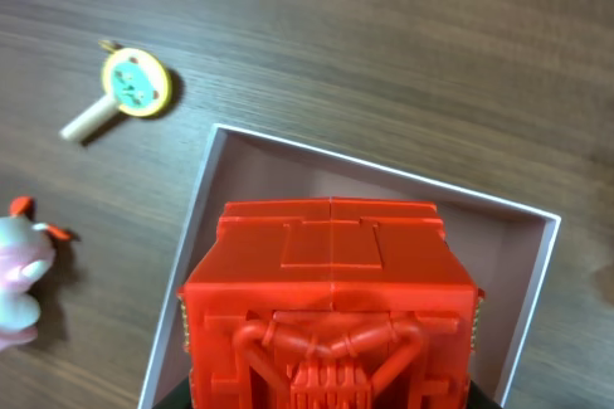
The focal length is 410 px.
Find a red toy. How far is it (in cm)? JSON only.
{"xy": [330, 291], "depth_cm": 6.4}
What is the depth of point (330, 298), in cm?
6.4
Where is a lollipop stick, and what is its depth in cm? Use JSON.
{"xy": [101, 112], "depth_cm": 32.4}
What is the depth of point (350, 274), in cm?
6.6
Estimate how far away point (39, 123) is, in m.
0.346
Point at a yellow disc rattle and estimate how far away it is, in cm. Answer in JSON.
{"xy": [136, 83], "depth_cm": 31.6}
